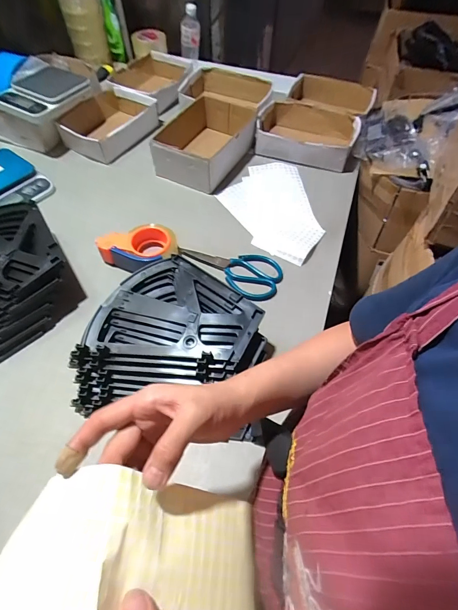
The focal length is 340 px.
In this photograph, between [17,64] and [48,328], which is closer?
[48,328]

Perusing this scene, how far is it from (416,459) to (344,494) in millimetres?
62

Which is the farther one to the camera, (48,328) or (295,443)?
(48,328)

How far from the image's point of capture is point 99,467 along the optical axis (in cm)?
27.6

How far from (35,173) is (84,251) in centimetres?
31.3

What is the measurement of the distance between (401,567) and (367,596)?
0.033 metres

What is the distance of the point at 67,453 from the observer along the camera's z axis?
0.272m

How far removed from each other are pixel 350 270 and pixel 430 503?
0.924m

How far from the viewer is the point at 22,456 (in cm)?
49.2

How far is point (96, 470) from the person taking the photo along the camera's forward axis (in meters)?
0.275

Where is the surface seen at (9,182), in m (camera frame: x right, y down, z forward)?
(-0.547, -0.306, 0.840)

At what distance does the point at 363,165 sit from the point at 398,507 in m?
0.798

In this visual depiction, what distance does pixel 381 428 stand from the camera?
0.695ft

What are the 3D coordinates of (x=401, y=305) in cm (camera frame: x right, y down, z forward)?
(16.8, 0.1, 32.7)

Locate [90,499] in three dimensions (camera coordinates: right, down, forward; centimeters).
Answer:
(-10.9, 15.3, 26.5)

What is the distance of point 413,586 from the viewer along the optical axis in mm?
164

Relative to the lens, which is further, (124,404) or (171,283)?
(171,283)

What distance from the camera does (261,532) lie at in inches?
13.71

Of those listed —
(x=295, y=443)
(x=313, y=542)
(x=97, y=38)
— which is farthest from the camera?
(x=97, y=38)

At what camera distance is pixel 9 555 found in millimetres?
242

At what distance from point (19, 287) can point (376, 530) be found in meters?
0.587

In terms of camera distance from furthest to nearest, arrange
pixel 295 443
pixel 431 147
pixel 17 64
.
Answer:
pixel 17 64 → pixel 431 147 → pixel 295 443

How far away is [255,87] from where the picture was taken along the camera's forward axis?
1.004 meters
